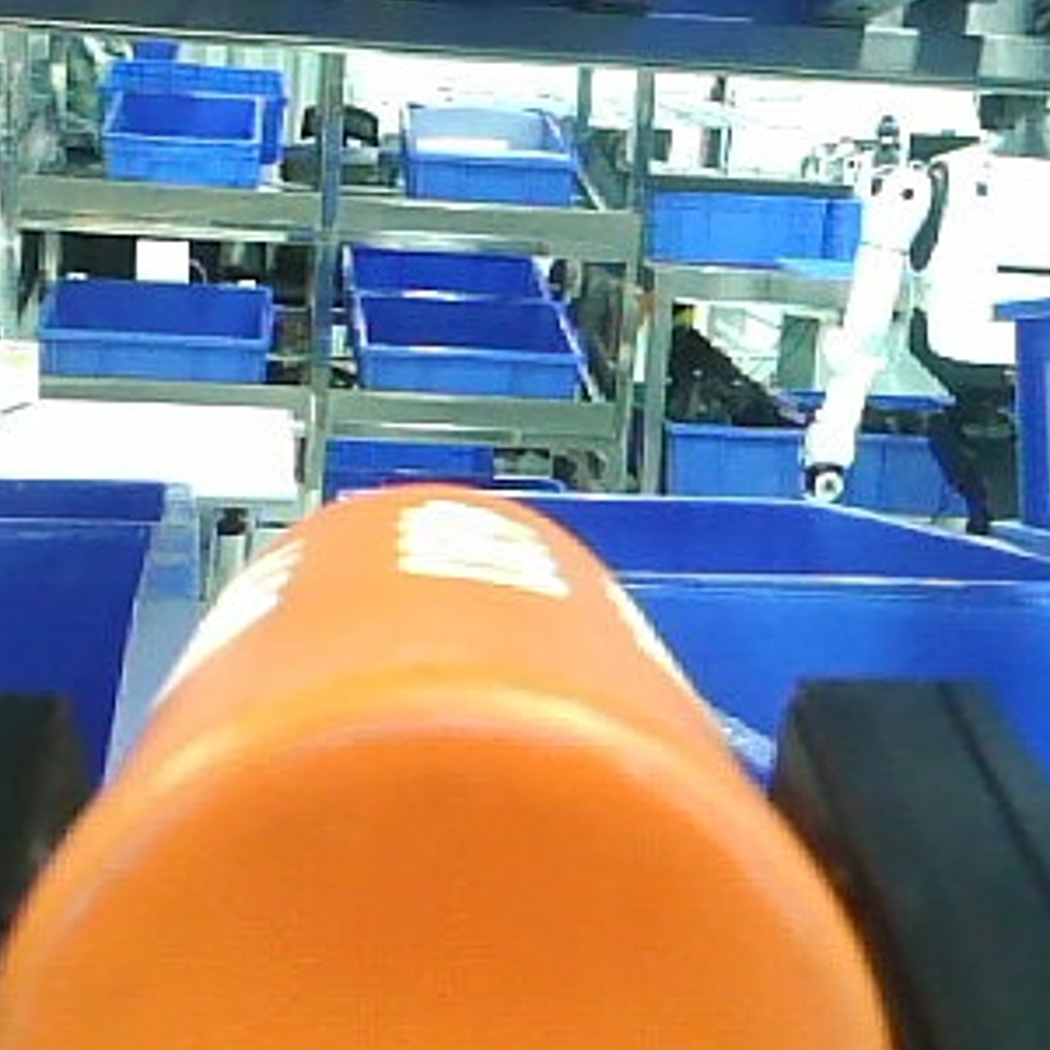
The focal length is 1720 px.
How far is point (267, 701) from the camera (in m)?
0.089
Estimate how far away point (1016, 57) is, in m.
1.122
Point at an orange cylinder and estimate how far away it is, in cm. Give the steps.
Pixel: (432, 922)
Opposite edges: (61, 854), (803, 854)
Apparent size = 803 - 61 = 742 px
True size: about 3.7 cm
Distance = focal length * true size / apparent size = 1720 * 3.7 / 742 = 8.6 cm
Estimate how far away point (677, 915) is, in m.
0.083
